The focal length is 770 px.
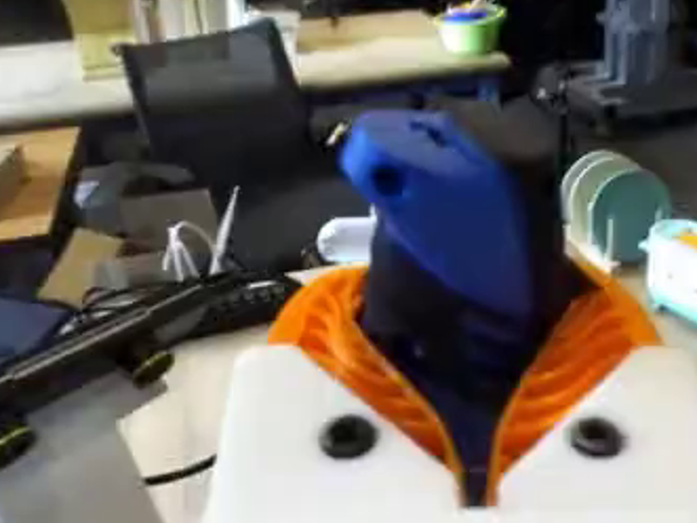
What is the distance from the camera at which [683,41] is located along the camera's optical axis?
3899mm

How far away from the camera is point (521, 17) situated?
151.39 inches

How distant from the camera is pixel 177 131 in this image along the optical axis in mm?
1873

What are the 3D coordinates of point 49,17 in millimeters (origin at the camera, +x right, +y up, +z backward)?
(-1388, 1151, -3806)

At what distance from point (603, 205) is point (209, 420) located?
19.27 inches

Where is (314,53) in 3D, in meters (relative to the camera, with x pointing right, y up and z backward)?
(-0.097, 0.614, -2.287)

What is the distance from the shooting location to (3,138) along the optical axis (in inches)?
71.23

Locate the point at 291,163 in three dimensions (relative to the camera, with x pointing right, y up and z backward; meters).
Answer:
(-0.136, 0.243, -1.933)

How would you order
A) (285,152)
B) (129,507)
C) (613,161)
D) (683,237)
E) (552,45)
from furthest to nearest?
(552,45) > (285,152) > (613,161) > (683,237) > (129,507)

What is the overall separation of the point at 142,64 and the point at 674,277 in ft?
4.782

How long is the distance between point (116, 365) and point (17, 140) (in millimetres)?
1610

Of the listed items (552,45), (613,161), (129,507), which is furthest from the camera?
(552,45)

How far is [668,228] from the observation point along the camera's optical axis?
79.4 cm

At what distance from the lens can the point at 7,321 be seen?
84.4cm

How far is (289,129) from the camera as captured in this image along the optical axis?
193.7cm

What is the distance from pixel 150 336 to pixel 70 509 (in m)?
0.071

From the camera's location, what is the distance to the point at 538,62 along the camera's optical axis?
13.152 feet

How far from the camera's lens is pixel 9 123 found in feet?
6.306

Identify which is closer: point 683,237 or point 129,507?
point 129,507

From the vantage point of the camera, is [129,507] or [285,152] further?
[285,152]

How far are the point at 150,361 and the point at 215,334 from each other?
0.509 m

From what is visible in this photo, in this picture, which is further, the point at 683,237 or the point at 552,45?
the point at 552,45

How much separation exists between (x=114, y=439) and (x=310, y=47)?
6.996 feet
